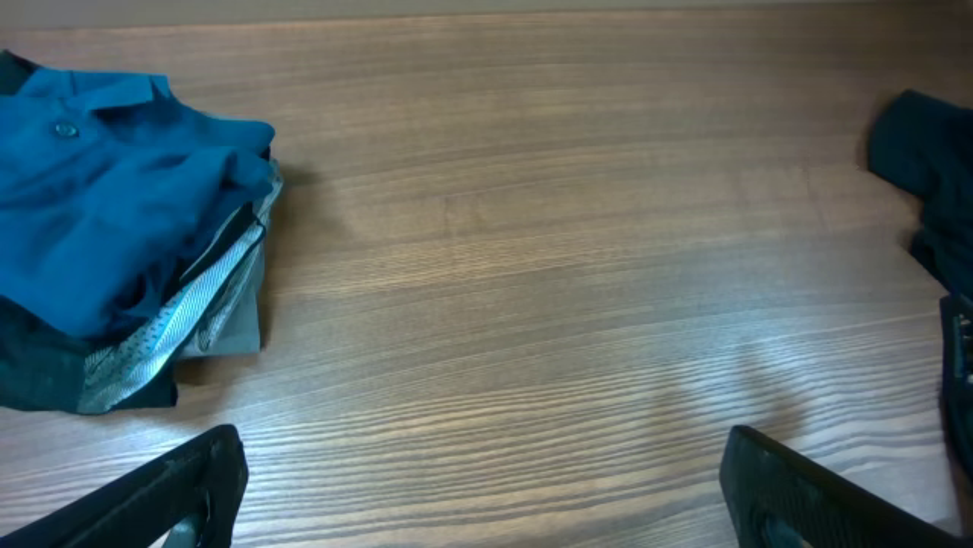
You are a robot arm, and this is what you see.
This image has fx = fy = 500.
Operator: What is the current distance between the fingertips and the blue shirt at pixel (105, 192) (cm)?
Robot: 40.3cm.
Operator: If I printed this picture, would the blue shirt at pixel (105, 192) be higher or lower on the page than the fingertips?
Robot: Higher.
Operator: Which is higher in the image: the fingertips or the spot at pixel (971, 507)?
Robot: The fingertips.
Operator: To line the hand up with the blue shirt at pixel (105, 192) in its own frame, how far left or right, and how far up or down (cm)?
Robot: 28.5cm to the left / 3.3cm down.
